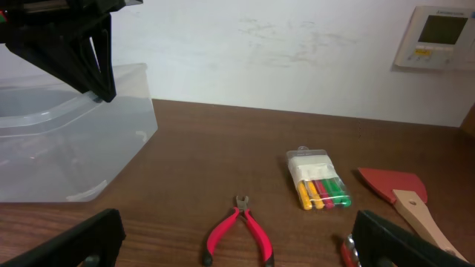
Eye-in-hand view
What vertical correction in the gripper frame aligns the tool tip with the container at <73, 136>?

Down 2.2 cm

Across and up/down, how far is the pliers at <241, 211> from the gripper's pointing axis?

Right 0.7 cm, down 14.9 cm

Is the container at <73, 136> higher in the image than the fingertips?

Yes

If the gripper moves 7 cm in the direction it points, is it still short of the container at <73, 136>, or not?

Yes

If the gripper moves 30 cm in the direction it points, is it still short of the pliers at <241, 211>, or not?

No

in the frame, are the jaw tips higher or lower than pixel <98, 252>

Higher

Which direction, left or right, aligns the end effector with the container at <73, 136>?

Left

